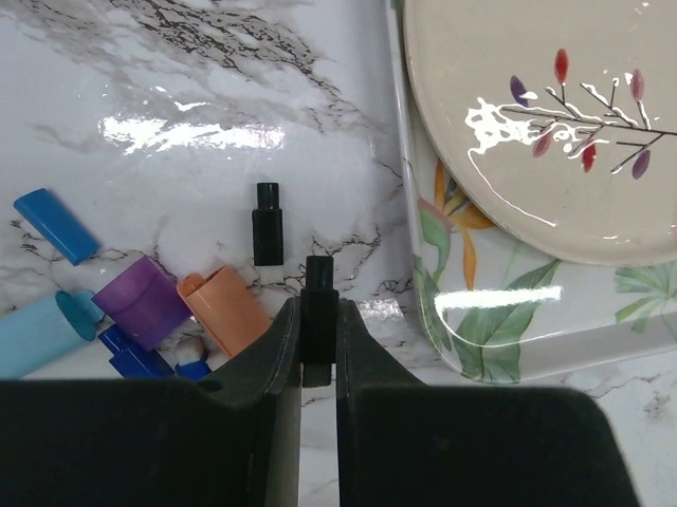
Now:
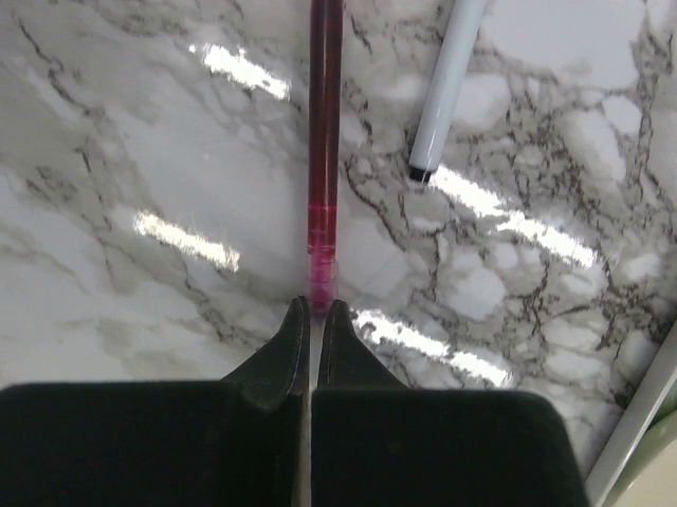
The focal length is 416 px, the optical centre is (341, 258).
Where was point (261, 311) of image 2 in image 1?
out of view
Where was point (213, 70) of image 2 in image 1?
out of view
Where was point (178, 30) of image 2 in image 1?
out of view
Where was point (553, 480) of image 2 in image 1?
on the gripper
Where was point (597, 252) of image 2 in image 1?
out of view
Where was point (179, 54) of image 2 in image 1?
out of view
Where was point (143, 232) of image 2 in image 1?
out of view
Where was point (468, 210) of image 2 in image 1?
out of view
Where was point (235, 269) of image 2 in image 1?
out of view
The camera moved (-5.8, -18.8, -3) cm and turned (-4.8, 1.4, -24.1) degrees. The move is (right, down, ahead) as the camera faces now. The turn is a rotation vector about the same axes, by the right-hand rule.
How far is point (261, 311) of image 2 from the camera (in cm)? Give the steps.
Match in image 1: out of view, so can't triangulate
Estimated depth ≈ 15.6 cm
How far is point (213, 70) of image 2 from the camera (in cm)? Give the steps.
Match in image 1: out of view, so can't triangulate
Estimated depth ≈ 13.0 cm
